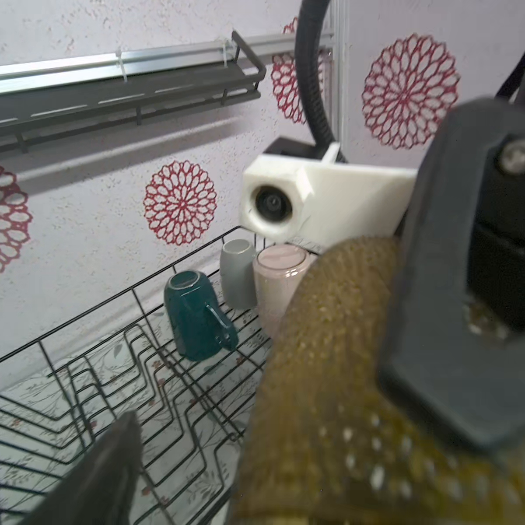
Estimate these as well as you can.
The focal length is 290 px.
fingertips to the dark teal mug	333mm.
